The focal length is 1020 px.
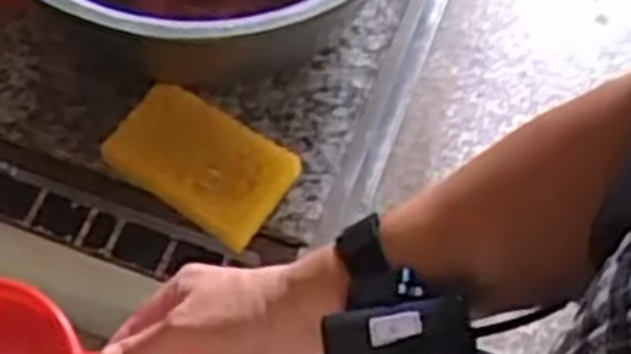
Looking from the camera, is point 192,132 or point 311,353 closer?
point 311,353

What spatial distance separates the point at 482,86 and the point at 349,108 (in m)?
1.060

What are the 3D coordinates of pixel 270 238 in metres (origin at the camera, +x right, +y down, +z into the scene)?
(-0.033, 0.045, 0.747)

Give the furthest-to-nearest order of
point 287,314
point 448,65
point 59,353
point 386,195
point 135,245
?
point 448,65 → point 386,195 → point 135,245 → point 59,353 → point 287,314

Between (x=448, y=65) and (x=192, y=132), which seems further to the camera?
(x=448, y=65)

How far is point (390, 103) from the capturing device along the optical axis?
1607 mm

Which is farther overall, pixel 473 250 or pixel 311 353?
pixel 311 353

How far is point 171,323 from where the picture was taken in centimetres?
54.9

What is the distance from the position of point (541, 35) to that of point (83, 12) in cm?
136.6

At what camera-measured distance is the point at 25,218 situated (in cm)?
74.7

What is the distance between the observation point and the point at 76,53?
81.1cm

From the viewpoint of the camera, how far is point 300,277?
536 millimetres

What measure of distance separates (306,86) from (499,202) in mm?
345

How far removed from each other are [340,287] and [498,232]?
0.294 ft

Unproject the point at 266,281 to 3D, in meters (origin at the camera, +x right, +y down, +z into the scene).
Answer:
(-0.026, 0.056, 0.545)

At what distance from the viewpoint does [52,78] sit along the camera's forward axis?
2.613 ft

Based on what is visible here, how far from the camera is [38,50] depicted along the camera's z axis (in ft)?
2.645

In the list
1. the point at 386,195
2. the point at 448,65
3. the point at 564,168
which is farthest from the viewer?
the point at 448,65

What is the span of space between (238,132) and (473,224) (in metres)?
0.295

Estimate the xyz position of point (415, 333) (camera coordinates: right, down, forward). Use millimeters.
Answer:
(46, 73, 479)

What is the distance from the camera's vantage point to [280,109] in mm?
798

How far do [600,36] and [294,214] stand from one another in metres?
1.302

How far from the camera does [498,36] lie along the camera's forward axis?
6.196 feet
